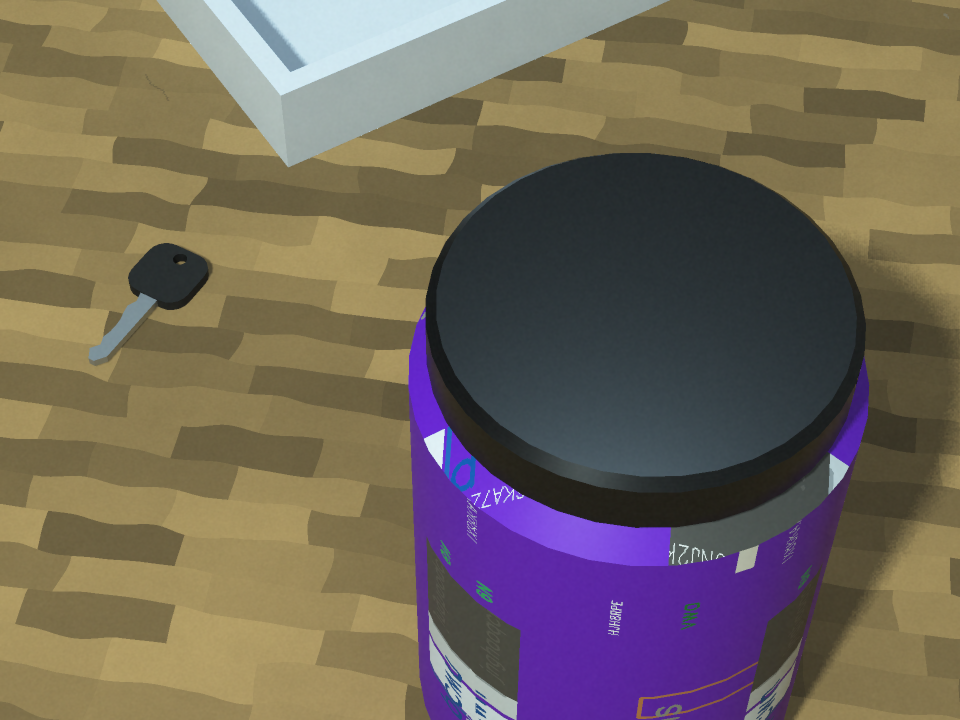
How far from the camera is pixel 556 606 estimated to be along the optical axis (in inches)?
14.15

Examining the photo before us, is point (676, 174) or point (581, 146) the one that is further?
point (581, 146)

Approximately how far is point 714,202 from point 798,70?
0.779ft

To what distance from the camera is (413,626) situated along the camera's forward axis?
471 millimetres

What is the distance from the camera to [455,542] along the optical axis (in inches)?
14.49

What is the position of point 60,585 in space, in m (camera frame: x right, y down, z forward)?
(-0.104, 0.056, 0.478)

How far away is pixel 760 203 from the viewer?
37.0 centimetres

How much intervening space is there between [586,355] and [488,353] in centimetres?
1.8

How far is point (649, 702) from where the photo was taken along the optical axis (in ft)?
1.256

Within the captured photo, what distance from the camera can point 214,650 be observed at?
0.467 m

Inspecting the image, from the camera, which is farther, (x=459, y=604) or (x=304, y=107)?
(x=304, y=107)

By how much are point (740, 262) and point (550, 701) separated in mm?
98

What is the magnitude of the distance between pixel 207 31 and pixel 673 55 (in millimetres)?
143

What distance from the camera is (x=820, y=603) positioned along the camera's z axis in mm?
476

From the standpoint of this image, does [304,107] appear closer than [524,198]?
No

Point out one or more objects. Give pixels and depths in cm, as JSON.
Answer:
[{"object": "key", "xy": [154, 291], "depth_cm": 53.3}]

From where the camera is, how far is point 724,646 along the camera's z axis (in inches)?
14.65

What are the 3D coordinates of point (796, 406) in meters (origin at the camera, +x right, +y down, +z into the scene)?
(0.056, 0.008, 0.340)
